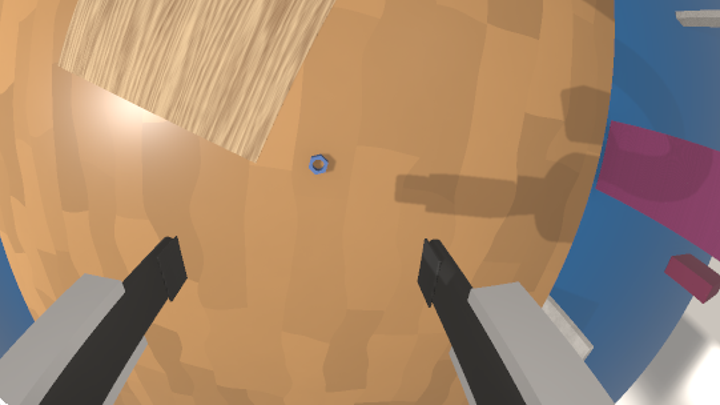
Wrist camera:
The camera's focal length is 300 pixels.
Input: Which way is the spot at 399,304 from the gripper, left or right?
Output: With respect to the fingers, the spot at 399,304 is located on the right.
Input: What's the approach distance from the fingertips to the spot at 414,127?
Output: To be level with the spot at 414,127, the gripper must still advance 4.8 inches.
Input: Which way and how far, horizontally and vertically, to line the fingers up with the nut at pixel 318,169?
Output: For the TCP to aim directly at the nut at pixel 318,169, the required in-plane correction is 0.2 inches to the right and 0.1 inches up.
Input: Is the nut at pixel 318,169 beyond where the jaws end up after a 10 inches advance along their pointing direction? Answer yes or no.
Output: no
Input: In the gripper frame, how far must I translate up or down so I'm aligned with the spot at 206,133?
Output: In the gripper's own frame, the spot at 206,133's up/down displacement from the approach line is 1.2 inches up.
